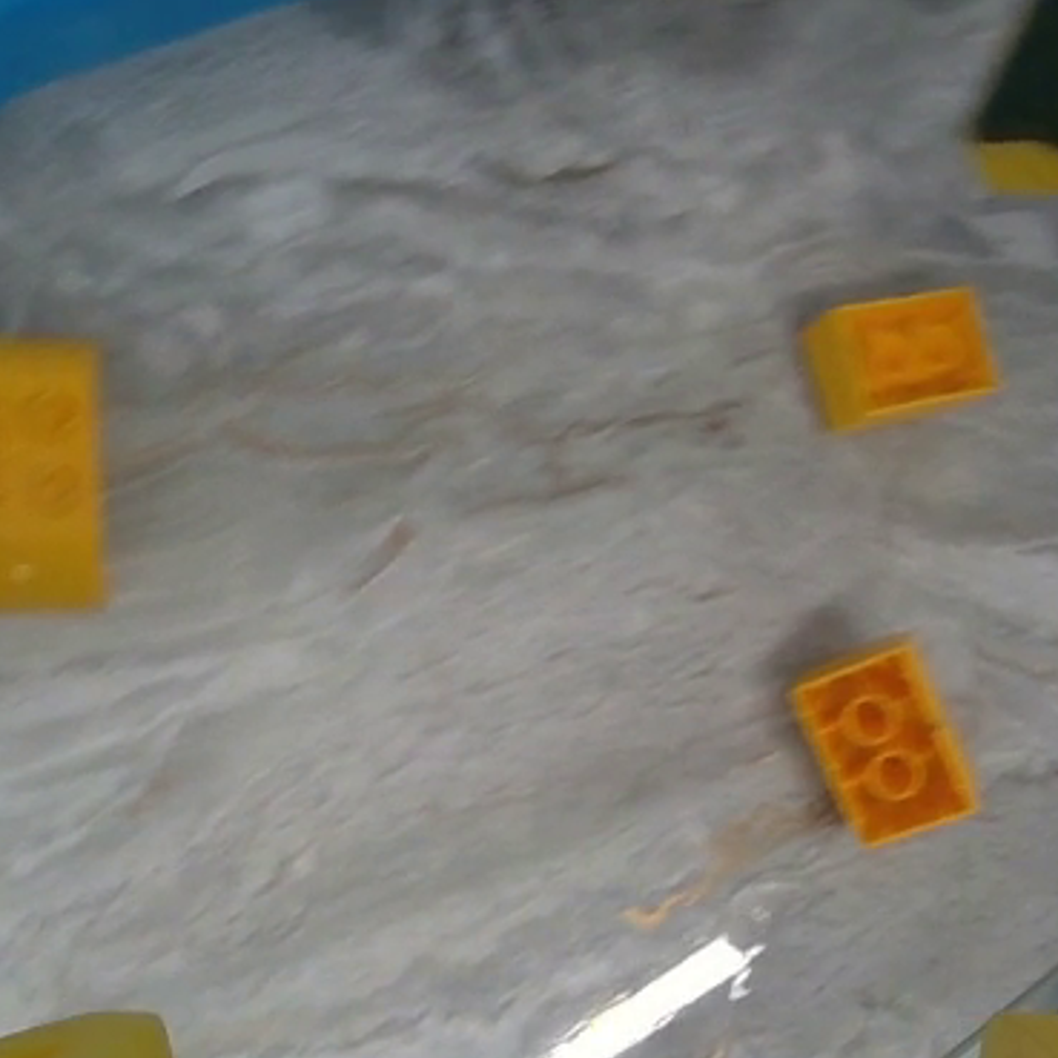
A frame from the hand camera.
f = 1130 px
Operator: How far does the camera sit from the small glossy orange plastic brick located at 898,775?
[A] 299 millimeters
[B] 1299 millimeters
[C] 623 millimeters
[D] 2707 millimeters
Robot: A
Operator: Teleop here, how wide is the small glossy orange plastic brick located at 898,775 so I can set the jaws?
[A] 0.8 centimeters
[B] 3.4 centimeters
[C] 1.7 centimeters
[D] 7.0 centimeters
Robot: B
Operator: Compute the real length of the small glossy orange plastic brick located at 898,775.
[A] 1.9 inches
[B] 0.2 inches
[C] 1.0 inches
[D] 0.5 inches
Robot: A
